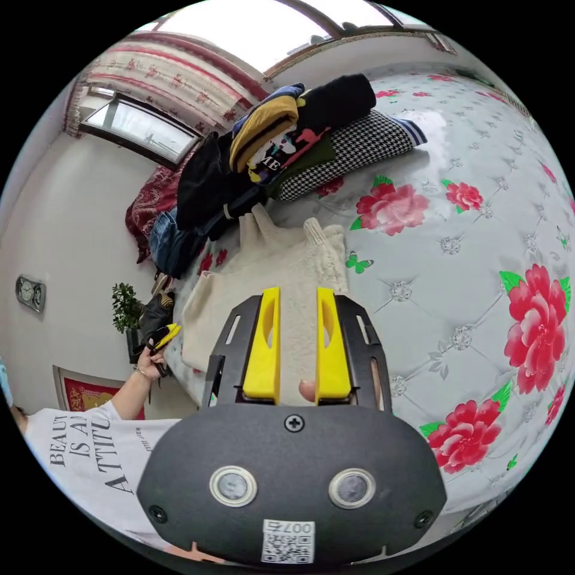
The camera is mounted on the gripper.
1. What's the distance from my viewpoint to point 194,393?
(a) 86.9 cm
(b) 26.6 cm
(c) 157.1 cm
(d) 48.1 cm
d
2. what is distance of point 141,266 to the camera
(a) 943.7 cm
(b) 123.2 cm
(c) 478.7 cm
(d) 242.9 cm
b
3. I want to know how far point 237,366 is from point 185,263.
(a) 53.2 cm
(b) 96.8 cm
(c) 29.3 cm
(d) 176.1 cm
b
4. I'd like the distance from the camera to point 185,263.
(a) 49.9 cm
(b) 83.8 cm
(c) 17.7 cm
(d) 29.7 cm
b
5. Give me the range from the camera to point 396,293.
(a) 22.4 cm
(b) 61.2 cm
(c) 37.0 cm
a
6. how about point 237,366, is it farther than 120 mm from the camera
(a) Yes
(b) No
b
